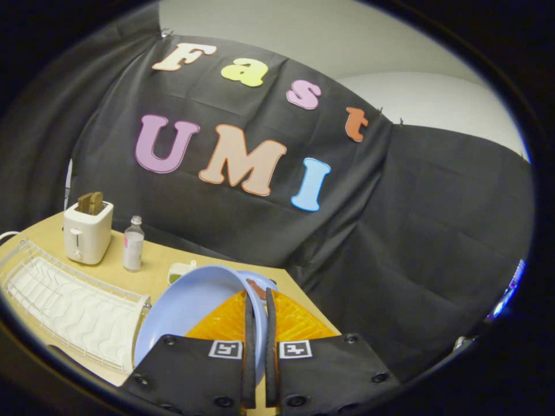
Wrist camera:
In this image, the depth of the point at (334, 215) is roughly 1066 millimeters.
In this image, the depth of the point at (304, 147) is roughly 971 millimeters.
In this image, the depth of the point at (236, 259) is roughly 922 millimeters.
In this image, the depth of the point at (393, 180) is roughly 1059 millimeters.
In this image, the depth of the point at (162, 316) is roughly 158 millimeters.
